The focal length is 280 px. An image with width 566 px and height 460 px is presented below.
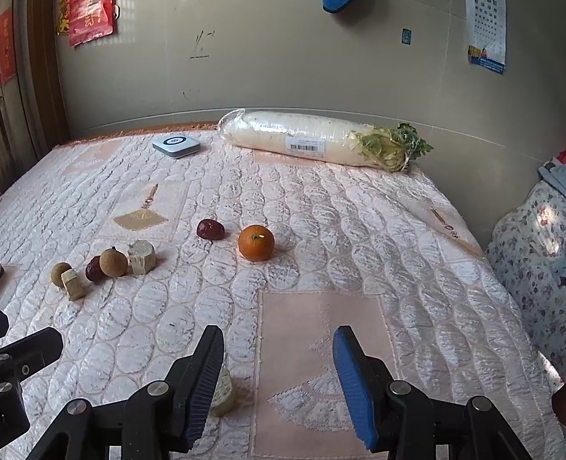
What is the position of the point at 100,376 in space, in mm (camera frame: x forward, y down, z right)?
(154, 103, -133)

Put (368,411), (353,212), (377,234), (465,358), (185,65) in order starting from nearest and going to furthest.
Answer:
1. (368,411)
2. (465,358)
3. (377,234)
4. (353,212)
5. (185,65)

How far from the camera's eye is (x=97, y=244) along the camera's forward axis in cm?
26.8

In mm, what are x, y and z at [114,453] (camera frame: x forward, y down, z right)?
(113, 138, -107)

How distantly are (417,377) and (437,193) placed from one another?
0.295 meters

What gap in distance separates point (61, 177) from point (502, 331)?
0.684 metres

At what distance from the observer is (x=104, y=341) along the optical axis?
17.9 centimetres

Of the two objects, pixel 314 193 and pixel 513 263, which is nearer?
pixel 314 193

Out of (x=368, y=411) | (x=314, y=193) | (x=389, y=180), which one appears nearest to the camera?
(x=368, y=411)

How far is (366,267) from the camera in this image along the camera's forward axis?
25.9 centimetres

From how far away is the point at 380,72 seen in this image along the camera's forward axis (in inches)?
27.01

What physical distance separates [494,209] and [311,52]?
95.3 centimetres

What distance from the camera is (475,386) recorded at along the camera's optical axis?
158 millimetres

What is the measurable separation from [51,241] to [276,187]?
0.995ft

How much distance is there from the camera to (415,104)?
741 millimetres

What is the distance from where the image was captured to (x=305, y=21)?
60.1cm

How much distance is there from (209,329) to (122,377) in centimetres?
11.3

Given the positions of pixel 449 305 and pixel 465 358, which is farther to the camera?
pixel 449 305

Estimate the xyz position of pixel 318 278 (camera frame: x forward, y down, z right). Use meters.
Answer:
(0.245, 0.043, 0.031)

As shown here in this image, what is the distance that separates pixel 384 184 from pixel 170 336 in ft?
1.118

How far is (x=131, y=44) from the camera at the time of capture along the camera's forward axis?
585 millimetres

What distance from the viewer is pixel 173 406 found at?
0.065 m
